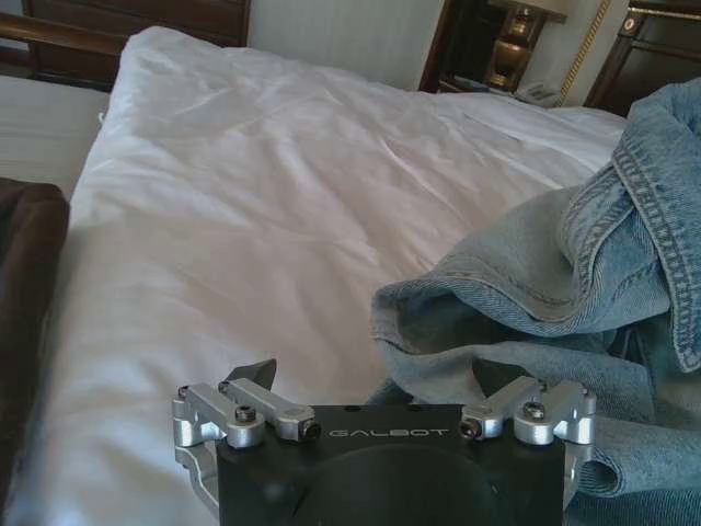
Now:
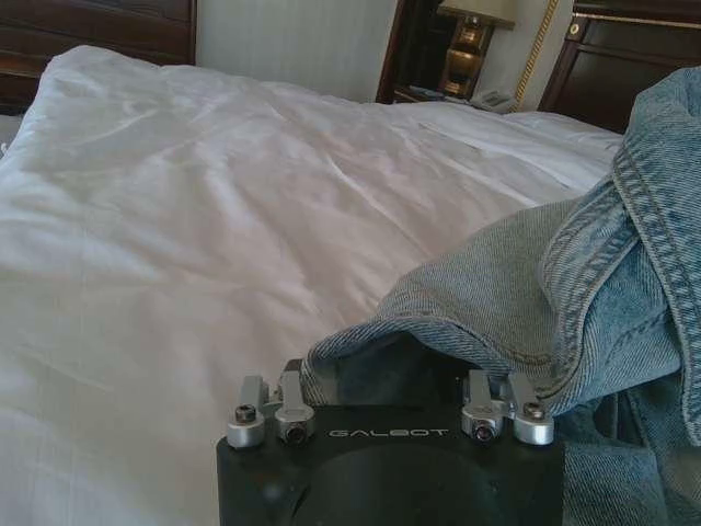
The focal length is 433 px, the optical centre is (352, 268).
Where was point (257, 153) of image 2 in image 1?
[319, 133]
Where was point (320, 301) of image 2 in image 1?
[380, 257]
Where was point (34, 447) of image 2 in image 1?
[193, 325]
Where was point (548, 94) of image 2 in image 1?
[596, 90]
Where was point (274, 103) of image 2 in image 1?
[328, 87]
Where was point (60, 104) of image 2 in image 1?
[149, 80]
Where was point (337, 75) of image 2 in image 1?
[382, 62]
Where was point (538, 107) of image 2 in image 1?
[584, 103]
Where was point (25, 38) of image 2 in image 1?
[93, 17]
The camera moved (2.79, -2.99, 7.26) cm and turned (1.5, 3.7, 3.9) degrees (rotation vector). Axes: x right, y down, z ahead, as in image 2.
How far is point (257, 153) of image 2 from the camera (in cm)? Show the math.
In image 1: (319, 133)
Lens distortion: small
With the camera's turn undone = (319, 133) rotated by (-1.5, -3.7, -3.9) degrees = (282, 148)
Shift in x = 282 − 257 = 25 px
Pixels from centre = 282 − 352 = -70 px
Depth = (focal length × move right − pixels from centre × move ahead) / shift = (433 × 2.79 − (-70) × 7.26) / 25 = (1208.07 − (-508.2)) / 25 = 1716.27 / 25 = 68.7 cm
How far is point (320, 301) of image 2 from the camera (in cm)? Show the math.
In image 1: (380, 257)
Lens distortion: small
With the camera's turn undone = (380, 257) rotated by (-1.5, -3.7, -3.9) degrees = (352, 267)
Shift in y = 267 − 301 = -34 px
Pixels from centre = 267 − 268 = -1 px
Depth = (focal length × move down − pixels from centre × move ahead) / shift = (433 × (-2.99) − (-1) × 7.26) / (-34) = (-1294.67 − (-7.26)) / (-34) = -1287.41 / (-34) = 37.9 cm
